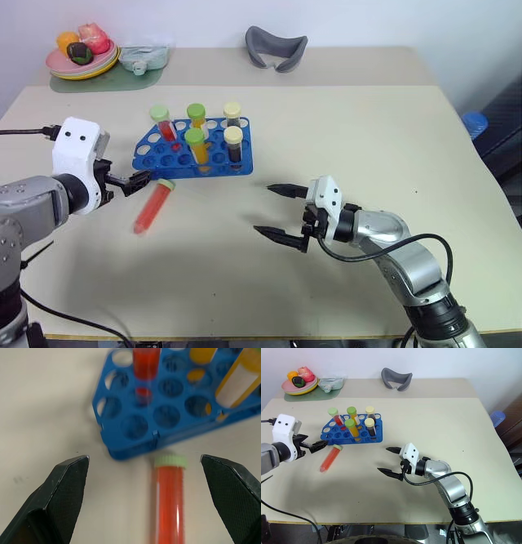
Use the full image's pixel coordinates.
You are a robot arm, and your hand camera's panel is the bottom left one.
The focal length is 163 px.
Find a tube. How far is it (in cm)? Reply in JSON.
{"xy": [169, 505], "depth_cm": 15.9}
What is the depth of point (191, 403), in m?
0.18
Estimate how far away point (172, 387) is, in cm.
18.6
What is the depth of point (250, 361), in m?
0.12
